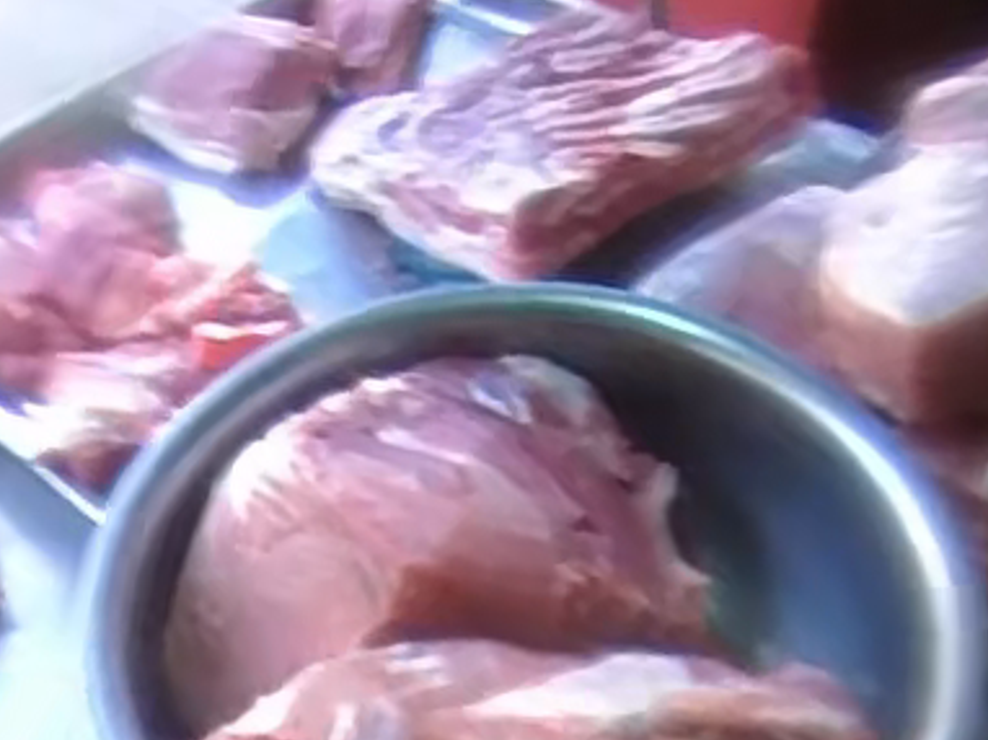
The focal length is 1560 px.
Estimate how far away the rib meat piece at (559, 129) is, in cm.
106.2
